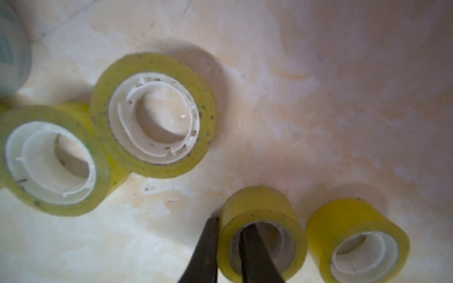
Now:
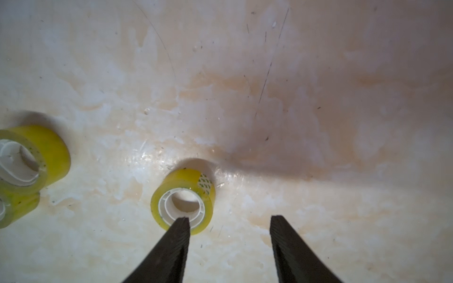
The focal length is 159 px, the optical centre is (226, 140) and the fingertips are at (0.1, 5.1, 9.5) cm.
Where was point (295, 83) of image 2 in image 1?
out of view
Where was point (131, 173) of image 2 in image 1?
[287, 184]
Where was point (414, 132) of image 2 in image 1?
out of view
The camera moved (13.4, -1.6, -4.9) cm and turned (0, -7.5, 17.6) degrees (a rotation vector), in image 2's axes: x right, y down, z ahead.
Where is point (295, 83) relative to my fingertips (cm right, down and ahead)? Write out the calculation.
Same point in image 1: out of view, so can't triangulate
Depth by eye ≈ 11.7 cm
Right of the camera ≈ 5.1 cm
Down from the camera ≈ -3.9 cm
From the fingertips = (right, down, depth) − fingertips = (5.1, -3.9, 11.7) − (0.1, 5.1, 9.5) = (5.0, -9.0, 2.2) cm
Between the fingers? no
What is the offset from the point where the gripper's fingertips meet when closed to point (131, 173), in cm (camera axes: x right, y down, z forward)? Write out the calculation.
Same point in image 1: (287, 184)
Lens distortion: small
With the camera's turn undone = (287, 184) rotated by (0, 7.5, -17.6) degrees = (323, 162)
Disparity in x = 323 − 131 = 192 px
Pixels from centre = 323 − 226 = 97 px
Depth = (focal length × move right − pixels from centre × move ahead) ÷ disparity = (159 × 13.4 − 97 × (-4.9)) ÷ 192 = (2130.6 − (-475.3)) ÷ 192 = 2605.9 ÷ 192 = 13.6 cm
Right of the camera = (x − centre x) × depth ÷ focal length = (131 − 226) × 13.6 ÷ 159 = -8.1 cm
Down from the camera = (y − centre y) × depth ÷ focal length = (173 − 140) × 13.6 ÷ 159 = 2.8 cm
From the fingertips = (right, down, depth) − fingertips = (-8.1, 2.8, 13.6) − (0.1, 5.1, 9.5) = (-8.2, -2.3, 4.1) cm
Between the fingers? no
